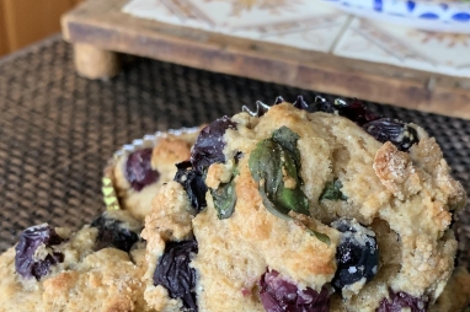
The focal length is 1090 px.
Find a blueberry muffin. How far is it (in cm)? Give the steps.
Position in the image: (303, 234)
Edge pixels: (145, 275), (460, 189)
Size in the image = √((460 - 145)² + (275 - 189)²) = 327 px
True size ≈ 7.9 cm
Depth = focal length × true size / size in the image = 1090 × 7.9 / 327 = 26.3 cm
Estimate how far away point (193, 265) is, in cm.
26.4
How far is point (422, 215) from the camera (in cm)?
26.7
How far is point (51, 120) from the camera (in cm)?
41.2
